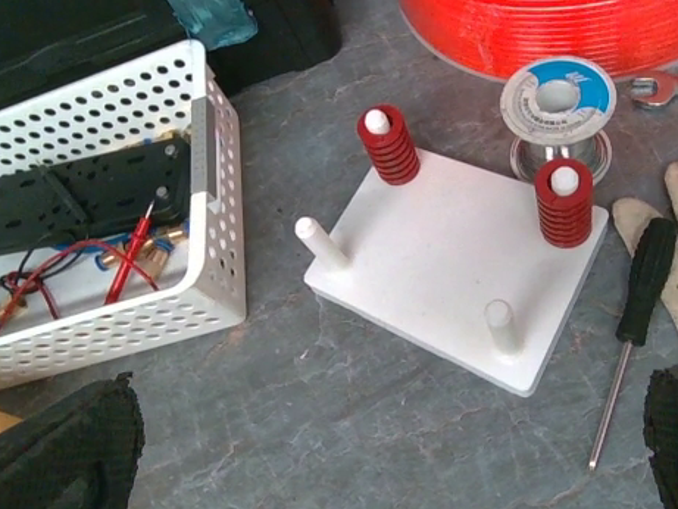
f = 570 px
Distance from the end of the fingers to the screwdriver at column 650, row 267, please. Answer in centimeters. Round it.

26

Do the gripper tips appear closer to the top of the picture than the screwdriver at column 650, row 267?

no

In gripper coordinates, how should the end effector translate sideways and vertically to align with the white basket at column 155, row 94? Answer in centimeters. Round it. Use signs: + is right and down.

[-18, 5]

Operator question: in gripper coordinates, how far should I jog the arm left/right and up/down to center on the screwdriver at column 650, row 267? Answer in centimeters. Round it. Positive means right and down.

[15, 10]

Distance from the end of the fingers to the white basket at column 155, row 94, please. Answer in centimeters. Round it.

41

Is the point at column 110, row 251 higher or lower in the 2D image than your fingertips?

higher

